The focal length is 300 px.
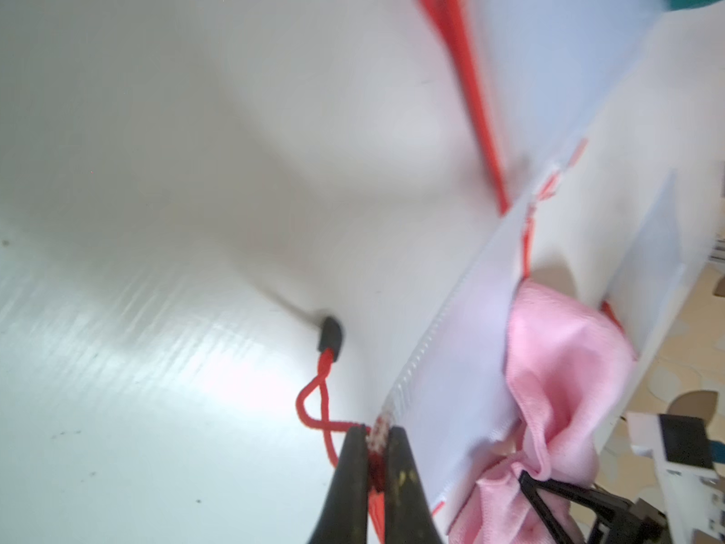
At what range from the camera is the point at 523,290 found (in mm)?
235

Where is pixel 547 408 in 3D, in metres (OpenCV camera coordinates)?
(0.155, 0.106, 0.246)

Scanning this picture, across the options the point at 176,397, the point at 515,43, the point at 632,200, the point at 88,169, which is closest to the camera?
the point at 88,169

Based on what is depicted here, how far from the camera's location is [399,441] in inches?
3.32

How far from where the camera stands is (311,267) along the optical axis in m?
0.141

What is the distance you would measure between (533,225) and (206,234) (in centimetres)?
21.3

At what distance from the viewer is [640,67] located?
232mm

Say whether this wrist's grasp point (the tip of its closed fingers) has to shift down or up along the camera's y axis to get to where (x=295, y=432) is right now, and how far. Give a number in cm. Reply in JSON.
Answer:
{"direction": "down", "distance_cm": 3.1}

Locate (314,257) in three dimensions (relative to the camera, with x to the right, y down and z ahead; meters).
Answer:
(-0.022, -0.006, 0.140)

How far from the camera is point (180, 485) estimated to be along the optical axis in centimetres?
13.9

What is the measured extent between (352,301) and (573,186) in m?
0.203

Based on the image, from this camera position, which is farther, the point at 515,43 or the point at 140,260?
the point at 515,43

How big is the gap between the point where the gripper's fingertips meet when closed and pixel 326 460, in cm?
11.0

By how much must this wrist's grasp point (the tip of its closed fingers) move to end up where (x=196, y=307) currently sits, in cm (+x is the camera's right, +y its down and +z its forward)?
(-6.9, -3.7, 2.6)

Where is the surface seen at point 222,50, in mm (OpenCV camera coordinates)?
(-45, -67, 100)

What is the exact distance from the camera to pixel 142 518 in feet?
0.445

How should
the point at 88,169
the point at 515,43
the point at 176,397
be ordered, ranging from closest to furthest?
the point at 88,169
the point at 176,397
the point at 515,43

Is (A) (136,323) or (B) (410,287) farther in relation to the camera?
(B) (410,287)

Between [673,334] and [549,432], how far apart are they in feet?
2.052

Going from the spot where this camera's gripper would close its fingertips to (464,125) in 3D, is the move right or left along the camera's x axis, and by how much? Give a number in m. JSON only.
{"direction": "right", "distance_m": 0.049}

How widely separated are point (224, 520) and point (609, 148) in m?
0.362

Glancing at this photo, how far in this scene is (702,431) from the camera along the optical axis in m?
0.219

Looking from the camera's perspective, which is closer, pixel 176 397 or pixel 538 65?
pixel 176 397

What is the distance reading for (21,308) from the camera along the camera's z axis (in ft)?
0.315

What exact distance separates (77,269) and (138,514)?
10.4 centimetres

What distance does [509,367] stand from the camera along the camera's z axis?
256 millimetres

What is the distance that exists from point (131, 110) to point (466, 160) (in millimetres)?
146
